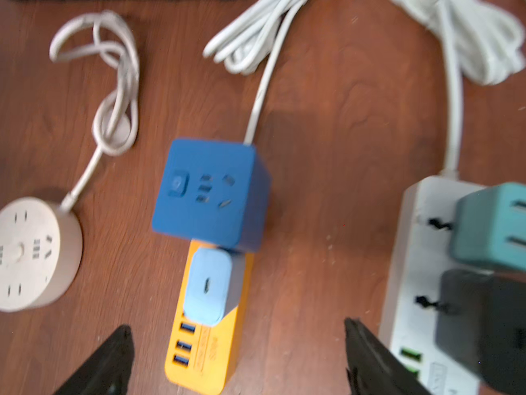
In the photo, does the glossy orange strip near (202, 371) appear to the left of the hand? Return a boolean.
true
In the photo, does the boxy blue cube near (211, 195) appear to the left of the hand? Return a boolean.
true
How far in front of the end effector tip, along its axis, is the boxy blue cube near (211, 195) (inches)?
~3.3 inches
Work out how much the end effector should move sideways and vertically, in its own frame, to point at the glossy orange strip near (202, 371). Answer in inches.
1.2 inches left; 4.3 inches down
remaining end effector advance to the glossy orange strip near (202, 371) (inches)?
~2.2 inches
